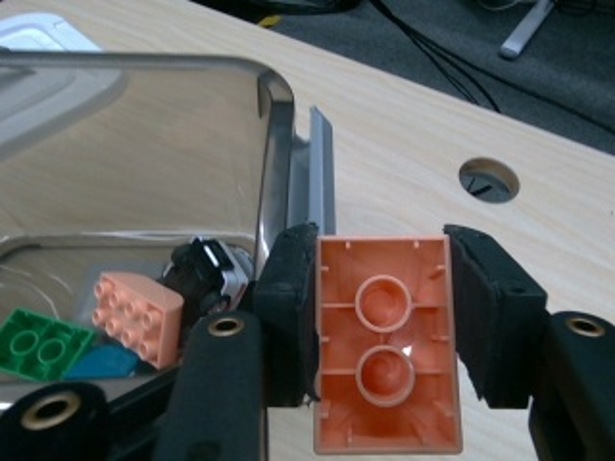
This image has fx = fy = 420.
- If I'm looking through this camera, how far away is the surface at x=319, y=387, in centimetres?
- about 8.7 cm
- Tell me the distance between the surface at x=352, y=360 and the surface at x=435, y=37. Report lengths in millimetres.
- about 1756 mm
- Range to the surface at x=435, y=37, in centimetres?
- about 158.3 cm
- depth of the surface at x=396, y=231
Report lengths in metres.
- about 0.304 m
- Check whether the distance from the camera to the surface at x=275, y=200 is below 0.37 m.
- yes
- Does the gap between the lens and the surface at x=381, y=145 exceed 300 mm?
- yes
